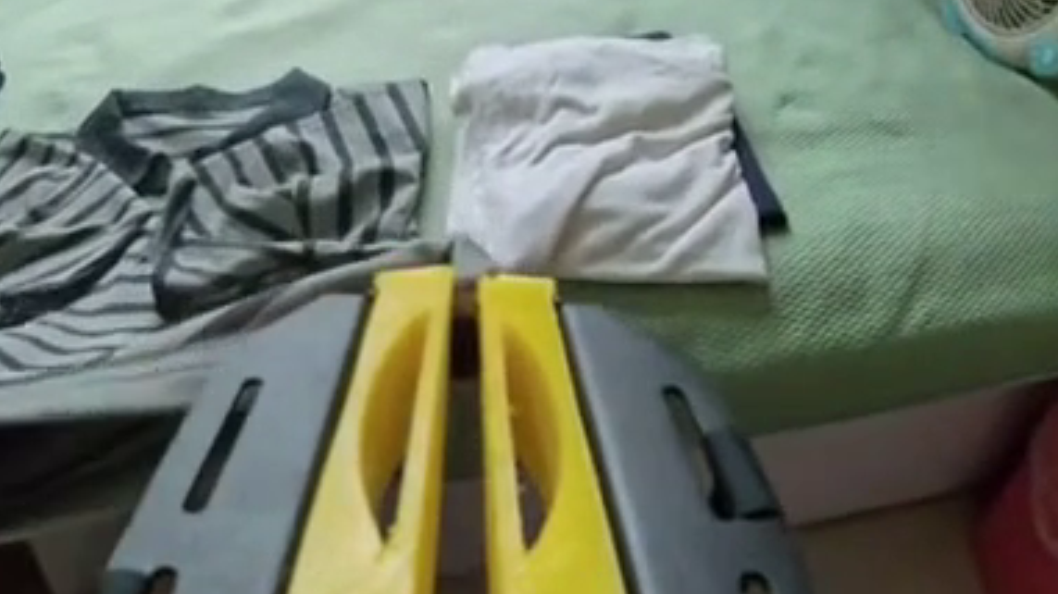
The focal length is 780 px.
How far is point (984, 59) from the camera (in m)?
0.856
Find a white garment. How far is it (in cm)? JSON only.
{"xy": [595, 159], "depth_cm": 65.9}
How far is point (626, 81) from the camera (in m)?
0.738
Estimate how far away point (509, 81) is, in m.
0.727
